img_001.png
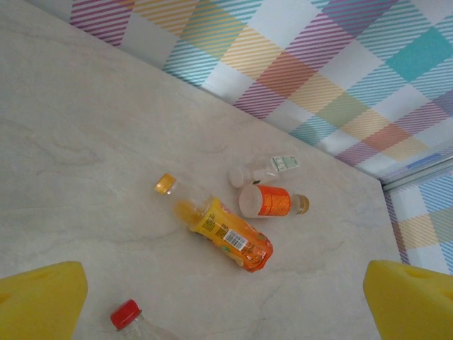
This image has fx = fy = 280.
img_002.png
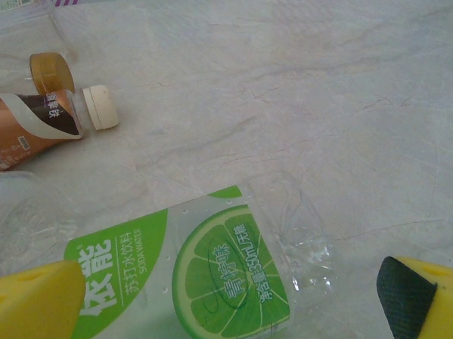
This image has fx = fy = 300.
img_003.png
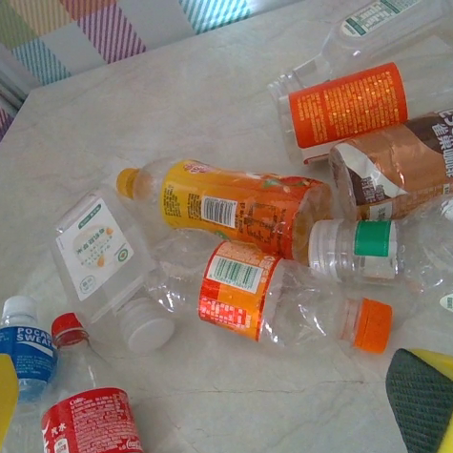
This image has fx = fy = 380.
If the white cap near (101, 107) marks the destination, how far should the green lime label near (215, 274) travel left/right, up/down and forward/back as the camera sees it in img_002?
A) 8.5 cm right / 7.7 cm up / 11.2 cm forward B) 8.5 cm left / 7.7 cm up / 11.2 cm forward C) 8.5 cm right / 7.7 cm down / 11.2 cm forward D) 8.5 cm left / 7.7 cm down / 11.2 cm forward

B

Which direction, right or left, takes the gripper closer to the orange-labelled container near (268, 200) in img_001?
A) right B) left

A

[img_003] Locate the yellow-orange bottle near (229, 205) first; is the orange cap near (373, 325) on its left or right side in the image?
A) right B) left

A

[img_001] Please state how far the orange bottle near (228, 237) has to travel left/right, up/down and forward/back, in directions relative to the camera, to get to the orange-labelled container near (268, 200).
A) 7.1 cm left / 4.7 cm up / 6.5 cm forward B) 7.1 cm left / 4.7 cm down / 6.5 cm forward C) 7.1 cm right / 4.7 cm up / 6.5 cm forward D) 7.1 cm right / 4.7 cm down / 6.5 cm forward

C

